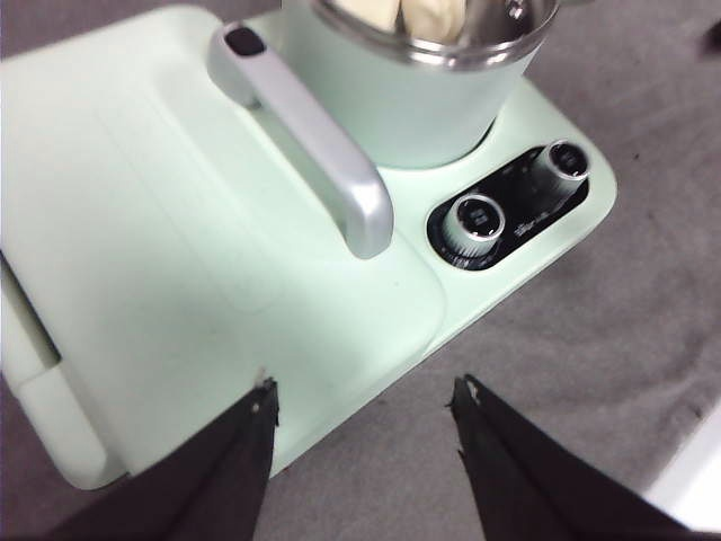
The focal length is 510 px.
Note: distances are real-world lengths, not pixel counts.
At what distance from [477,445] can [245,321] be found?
0.152 metres

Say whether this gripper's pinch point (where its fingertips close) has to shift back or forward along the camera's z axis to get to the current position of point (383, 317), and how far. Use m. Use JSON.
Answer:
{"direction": "forward", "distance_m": 0.113}

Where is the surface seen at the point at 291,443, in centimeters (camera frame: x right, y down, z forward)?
(-3.3, 7.3, 21.6)

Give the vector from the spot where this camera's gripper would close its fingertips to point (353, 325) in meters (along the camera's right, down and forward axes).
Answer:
(-0.007, -0.001, 0.109)

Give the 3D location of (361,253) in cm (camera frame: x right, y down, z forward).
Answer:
(-0.4, -0.9, 25.4)

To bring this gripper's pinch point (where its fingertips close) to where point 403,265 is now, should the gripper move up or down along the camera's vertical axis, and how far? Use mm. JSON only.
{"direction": "up", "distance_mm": 30}

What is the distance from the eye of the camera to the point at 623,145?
17.98 inches

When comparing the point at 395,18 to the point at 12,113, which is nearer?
the point at 12,113

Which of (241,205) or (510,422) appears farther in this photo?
(241,205)

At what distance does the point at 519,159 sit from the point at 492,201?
0.056 metres

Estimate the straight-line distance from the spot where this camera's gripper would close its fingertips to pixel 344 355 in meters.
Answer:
0.103

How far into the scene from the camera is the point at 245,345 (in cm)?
22.9

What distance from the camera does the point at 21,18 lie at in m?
0.402

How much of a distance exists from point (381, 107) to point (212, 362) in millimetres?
163

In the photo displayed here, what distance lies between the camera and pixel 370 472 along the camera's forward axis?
0.299 metres

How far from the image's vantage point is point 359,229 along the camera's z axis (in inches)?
9.61

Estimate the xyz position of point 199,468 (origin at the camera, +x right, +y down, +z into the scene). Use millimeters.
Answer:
(-27, 32, 82)

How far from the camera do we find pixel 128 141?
26.5 centimetres

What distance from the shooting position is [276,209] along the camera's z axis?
0.858ft

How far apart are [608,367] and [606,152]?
0.652 ft

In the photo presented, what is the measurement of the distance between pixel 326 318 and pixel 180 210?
9.0 cm

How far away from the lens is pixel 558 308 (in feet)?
1.215

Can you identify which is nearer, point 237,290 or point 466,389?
point 466,389

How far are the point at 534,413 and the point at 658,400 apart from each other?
9.3cm

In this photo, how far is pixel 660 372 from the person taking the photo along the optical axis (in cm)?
36.2

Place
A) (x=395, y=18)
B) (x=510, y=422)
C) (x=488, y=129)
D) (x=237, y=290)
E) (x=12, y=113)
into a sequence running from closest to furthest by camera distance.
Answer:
1. (x=510, y=422)
2. (x=237, y=290)
3. (x=12, y=113)
4. (x=395, y=18)
5. (x=488, y=129)

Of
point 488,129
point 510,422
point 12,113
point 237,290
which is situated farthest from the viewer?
point 488,129
